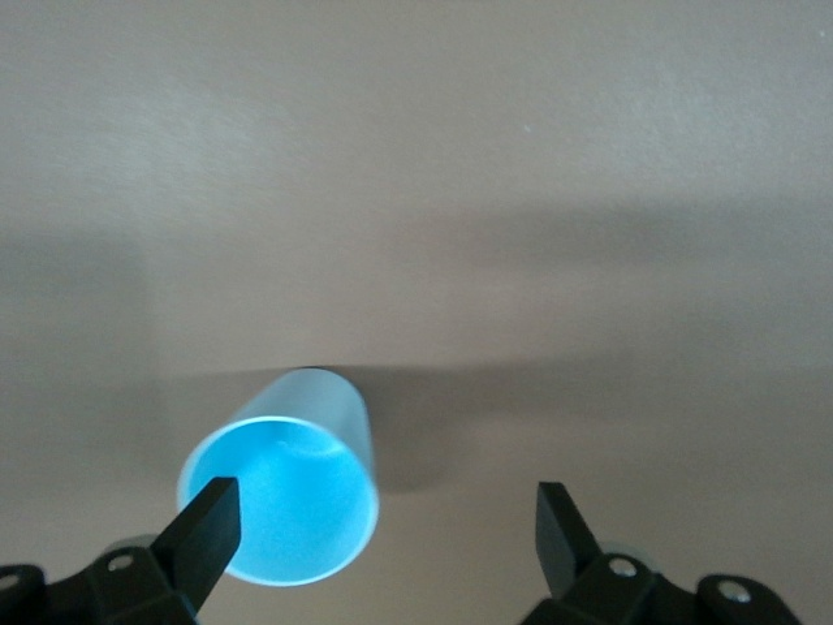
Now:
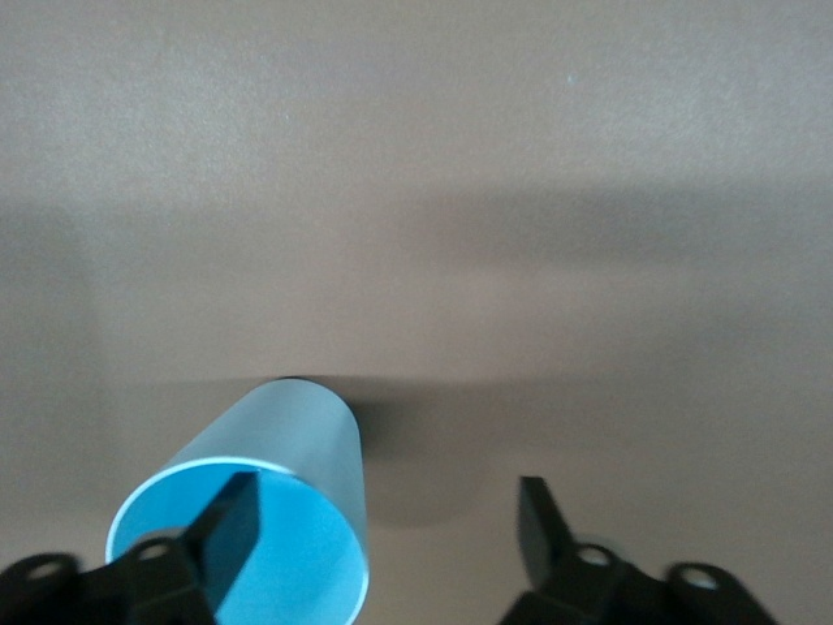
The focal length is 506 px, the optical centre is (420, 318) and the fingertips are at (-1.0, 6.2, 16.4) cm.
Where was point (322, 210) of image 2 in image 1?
[336, 231]
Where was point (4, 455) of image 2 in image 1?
[74, 436]
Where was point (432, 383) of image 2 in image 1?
[437, 368]
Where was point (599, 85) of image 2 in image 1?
[593, 116]
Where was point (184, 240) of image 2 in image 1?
[223, 257]
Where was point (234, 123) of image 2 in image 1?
[264, 165]
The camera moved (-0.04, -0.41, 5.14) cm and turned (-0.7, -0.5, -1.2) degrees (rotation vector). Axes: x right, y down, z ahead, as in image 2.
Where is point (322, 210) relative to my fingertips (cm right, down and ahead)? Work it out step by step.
Match in image 1: (336, 231)
Lens distortion: small, but there's too little parallax to triangulate reliably
Estimated depth ≈ 20.0 cm
Right of the camera = (x − centre x) × depth ÷ focal length = (322 − 420) × 20.0 ÷ 506 = -3.9 cm
Down from the camera = (y − centre y) × depth ÷ focal length = (210 − 318) × 20.0 ÷ 506 = -4.3 cm
Offset = (right, down, depth) − fingertips = (-3.9, -4.3, 20.0) − (-1.0, 6.2, 16.4) = (-2.9, -10.5, 3.6) cm
Would closing now pinch that exact spot? no
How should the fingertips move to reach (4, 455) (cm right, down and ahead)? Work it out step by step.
Match in image 1: (74, 436)
Lens distortion: small
Corrected for the turn = (74, 436) rotated by (0.7, 0.5, 1.2) degrees = (79, 422)
Shift in x = 79 − 4 = 75 px
Pixels from centre = 79 − 420 = -341 px
Depth = (focal length × move right − pixels from centre × move ahead) ÷ shift = (506 × (-0.04) − (-341) × 5.14) ÷ 75 = (-20.24 − (-1752.74)) ÷ 75 = 1732.5 ÷ 75 = 23.1 cm
Right of the camera ≈ -19.2 cm
Down from the camera ≈ 6.3 cm
Offset = (right, down, depth) − fingertips = (-19.2, 6.3, 23.1) − (-1.0, 6.2, 16.4) = (-18.2, 0.1, 6.7) cm
Would closing now pinch that exact spot? no
